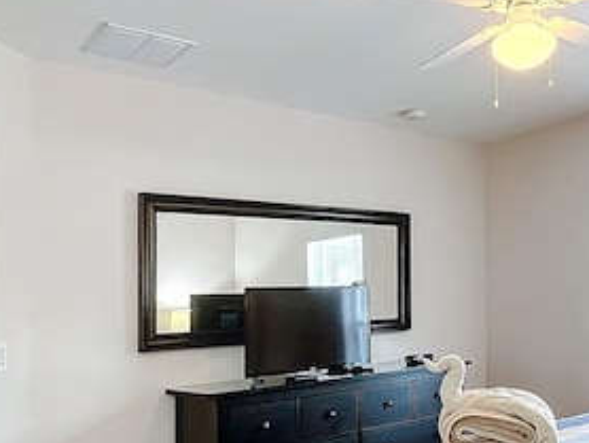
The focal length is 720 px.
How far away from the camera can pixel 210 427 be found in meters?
3.37

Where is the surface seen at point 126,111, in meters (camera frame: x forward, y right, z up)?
(3.76, -0.77, 0.52)

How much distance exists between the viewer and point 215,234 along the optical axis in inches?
154

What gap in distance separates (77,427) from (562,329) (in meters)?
2.76

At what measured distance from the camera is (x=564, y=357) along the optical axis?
422cm

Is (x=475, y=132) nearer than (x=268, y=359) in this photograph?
No

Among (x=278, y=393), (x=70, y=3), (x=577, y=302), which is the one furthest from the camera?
(x=577, y=302)

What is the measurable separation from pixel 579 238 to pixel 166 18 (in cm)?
264

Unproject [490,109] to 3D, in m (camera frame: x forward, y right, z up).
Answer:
(4.14, 1.15, 0.66)

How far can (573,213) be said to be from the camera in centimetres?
424

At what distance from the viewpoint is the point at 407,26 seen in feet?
9.77

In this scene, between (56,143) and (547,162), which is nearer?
(56,143)

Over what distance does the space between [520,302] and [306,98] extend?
194 centimetres

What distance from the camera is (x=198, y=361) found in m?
3.83

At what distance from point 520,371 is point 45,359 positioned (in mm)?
2830

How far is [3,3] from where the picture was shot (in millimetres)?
2955

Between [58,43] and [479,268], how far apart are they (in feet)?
9.56

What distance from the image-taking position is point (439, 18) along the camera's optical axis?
9.41 ft

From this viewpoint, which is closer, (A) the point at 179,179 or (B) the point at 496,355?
(A) the point at 179,179

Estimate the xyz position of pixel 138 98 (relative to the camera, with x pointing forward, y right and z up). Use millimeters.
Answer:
(3796, -720, 585)

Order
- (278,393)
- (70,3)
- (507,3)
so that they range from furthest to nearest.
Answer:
(278,393), (70,3), (507,3)

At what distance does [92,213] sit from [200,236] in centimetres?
53

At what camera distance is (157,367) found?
372cm
